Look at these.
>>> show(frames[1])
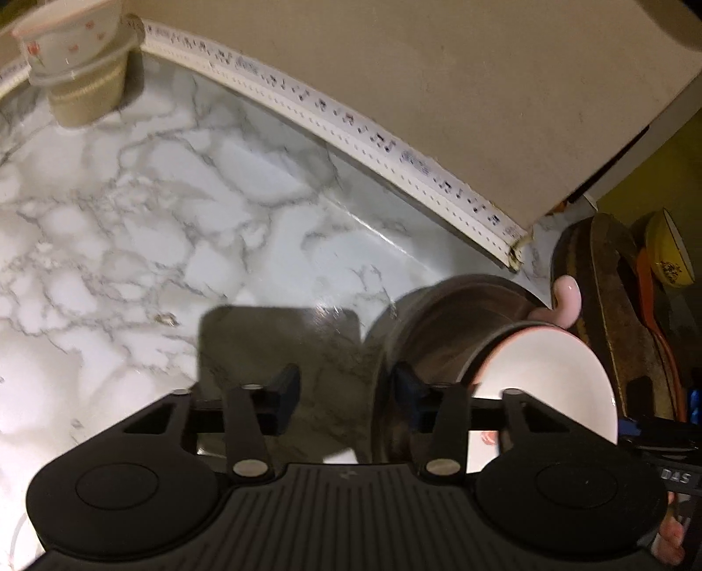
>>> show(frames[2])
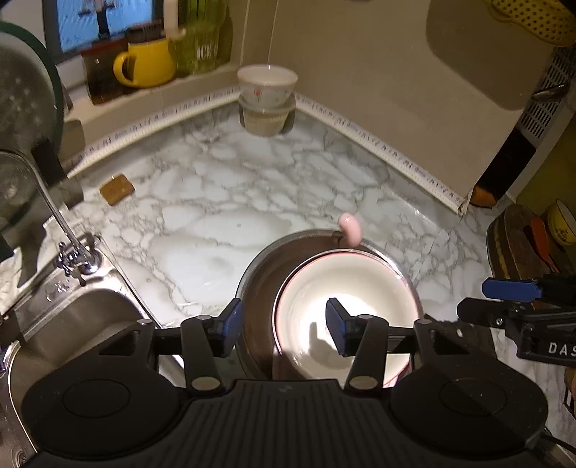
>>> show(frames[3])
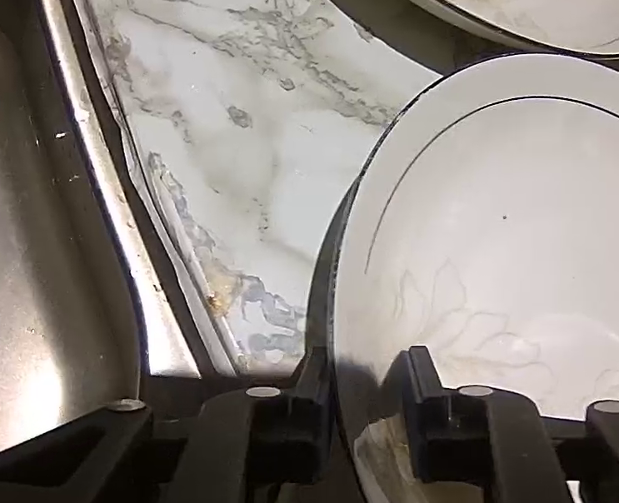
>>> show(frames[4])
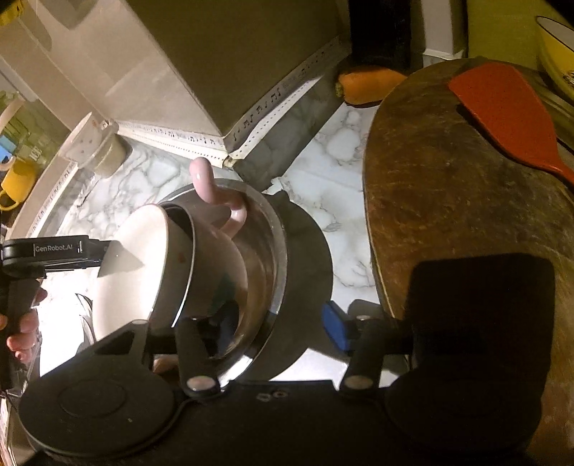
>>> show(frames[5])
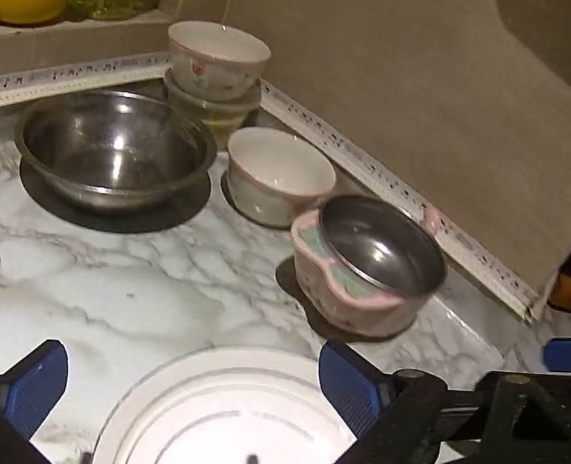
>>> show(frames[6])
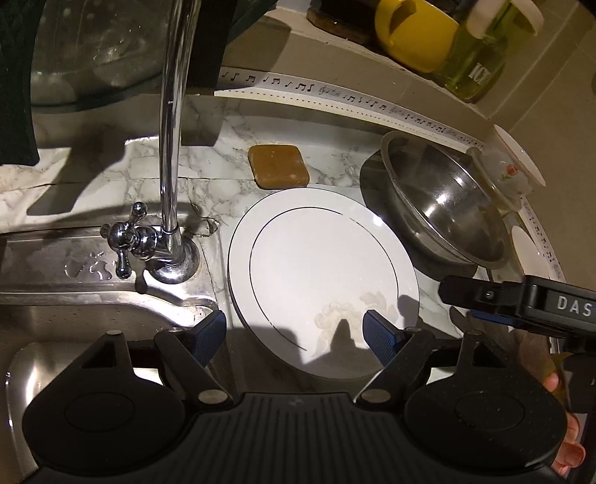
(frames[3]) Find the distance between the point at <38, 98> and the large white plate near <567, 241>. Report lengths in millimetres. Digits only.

231

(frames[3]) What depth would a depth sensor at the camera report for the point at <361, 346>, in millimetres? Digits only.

150

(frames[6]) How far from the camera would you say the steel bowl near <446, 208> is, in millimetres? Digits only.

313

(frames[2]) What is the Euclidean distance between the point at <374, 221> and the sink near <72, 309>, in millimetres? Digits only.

482

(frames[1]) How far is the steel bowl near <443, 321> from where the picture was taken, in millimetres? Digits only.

167

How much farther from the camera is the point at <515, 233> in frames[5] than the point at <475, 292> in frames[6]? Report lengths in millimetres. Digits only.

295

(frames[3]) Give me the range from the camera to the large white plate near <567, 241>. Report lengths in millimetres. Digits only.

205

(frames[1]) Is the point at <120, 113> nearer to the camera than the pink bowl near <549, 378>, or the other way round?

pink bowl near <549, 378>

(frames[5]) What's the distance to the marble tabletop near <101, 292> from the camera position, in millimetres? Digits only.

353

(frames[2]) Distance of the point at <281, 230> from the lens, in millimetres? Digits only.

376

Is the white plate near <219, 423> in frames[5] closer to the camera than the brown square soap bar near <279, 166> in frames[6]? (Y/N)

N

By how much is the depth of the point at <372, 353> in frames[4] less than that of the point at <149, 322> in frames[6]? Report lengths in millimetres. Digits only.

107

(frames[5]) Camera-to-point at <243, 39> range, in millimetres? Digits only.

514

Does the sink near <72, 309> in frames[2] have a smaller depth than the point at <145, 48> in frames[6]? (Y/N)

N

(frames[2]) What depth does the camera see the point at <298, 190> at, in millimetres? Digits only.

429

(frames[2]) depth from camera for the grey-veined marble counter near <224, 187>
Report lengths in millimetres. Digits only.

408

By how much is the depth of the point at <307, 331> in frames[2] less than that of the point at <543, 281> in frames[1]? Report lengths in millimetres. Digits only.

102

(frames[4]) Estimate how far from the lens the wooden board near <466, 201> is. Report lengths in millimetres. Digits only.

131

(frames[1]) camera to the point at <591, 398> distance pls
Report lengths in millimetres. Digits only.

133

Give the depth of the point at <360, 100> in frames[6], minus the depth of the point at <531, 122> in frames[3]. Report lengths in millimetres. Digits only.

62

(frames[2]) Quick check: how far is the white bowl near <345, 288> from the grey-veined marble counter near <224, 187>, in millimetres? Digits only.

266

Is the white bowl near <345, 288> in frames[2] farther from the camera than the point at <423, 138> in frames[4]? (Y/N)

Y

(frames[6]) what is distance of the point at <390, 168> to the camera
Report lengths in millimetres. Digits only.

227

